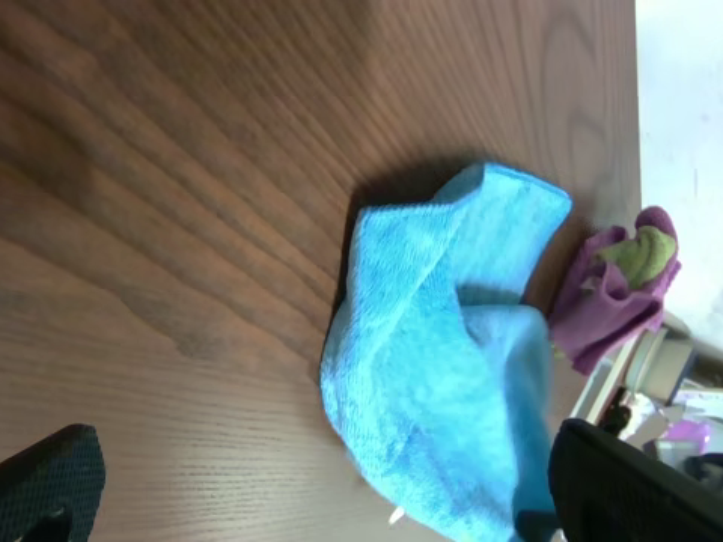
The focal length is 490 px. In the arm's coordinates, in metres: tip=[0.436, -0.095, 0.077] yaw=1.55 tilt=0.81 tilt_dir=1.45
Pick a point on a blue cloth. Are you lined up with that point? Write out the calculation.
Blue cloth: pixel (431, 461)
Spot straight below the gripper: (105, 279)
Offset right in the image ≈ 0.137 m
Offset up in the image ≈ -0.160 m
Image right, in the arm's axes = (cos(yaw), sin(yaw)) = (cos(1.55), sin(1.55)) = (0.021, 1.000)
Image up, in the arm's axes = (-sin(yaw), cos(yaw)) = (-1.000, 0.021)
Move = offset right × image right + offset up × image up = 0.137 × (0.021, 1.000) + (-0.160) × (-1.000, 0.021) = (0.163, 0.134) m
New position = tip + move = (0.436, -0.095) + (0.163, 0.134) = (0.599, 0.039) m
Length of the move = √(0.163² + 0.134²) = 0.211 m
Lined up (within 0.02 m)? 0.211 ≥ 0.02, so no
